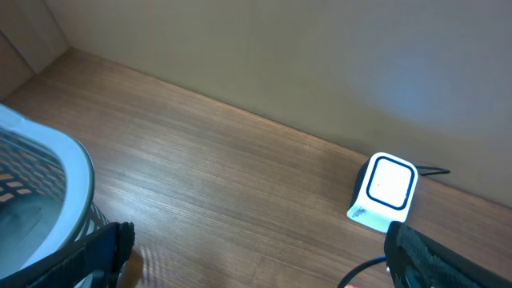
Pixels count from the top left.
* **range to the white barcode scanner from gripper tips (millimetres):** 439
